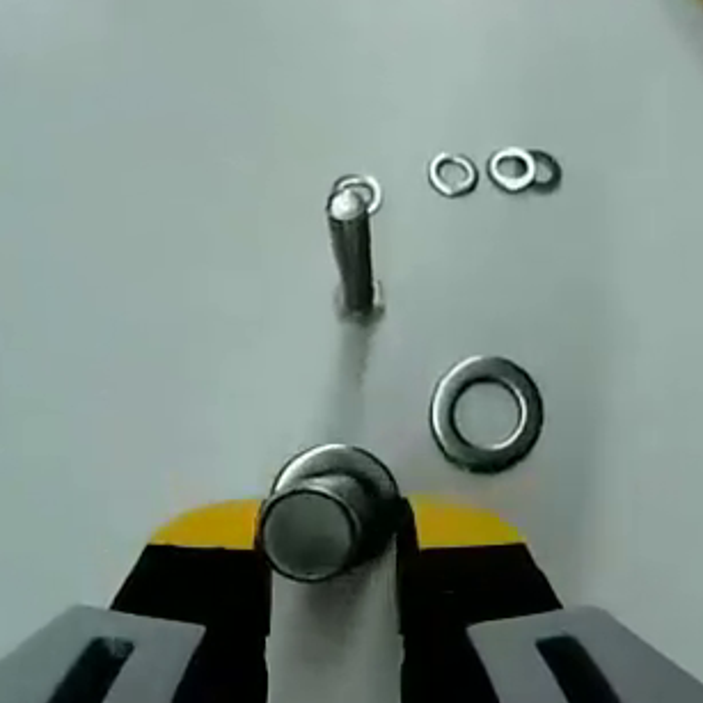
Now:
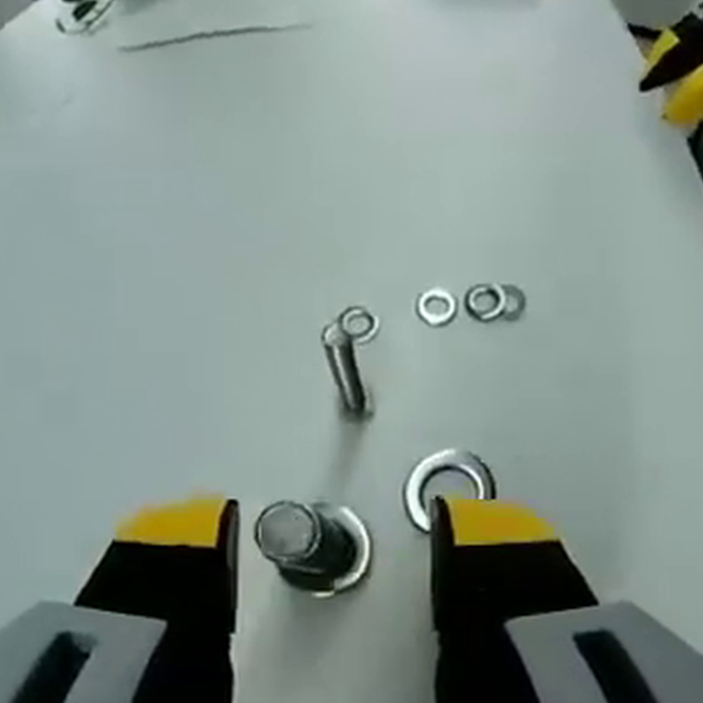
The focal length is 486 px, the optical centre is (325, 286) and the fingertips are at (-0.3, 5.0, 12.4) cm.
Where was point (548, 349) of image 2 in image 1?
[586, 227]
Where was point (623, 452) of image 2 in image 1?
[676, 356]
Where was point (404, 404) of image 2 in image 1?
[420, 293]
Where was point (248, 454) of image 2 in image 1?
[252, 377]
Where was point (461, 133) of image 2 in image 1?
out of view
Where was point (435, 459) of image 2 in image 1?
[466, 368]
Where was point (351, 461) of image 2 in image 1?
[361, 372]
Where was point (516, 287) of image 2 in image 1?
[546, 154]
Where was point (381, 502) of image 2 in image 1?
[403, 425]
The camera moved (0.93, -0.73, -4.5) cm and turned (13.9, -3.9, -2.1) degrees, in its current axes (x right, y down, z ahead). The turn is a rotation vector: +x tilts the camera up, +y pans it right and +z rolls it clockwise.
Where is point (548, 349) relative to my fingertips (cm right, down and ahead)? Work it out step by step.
In image 1: (586, 227)
Lens distortion: too large to triangulate
Depth by eye ≈ 20.1 cm
Right of the camera ≈ 10.0 cm
Down from the camera ≈ 2.8 cm
From the fingertips = (right, down, depth) - fingertips = (10.0, 2.8, 20.1) - (-0.3, 5.0, 12.4) = (10.3, -2.2, 7.7) cm
Between the fingers? no
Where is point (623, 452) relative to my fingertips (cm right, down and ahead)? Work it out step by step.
In image 1: (676, 356)
Lens distortion: too large to triangulate
Depth by eye ≈ 16.7 cm
Right of the camera ≈ 12.5 cm
Down from the camera ≈ 6.9 cm
From the fingertips = (right, down, depth) - fingertips = (12.5, 6.9, 16.7) - (-0.3, 5.0, 12.4) = (12.8, 1.9, 4.3) cm
Between the fingers? no
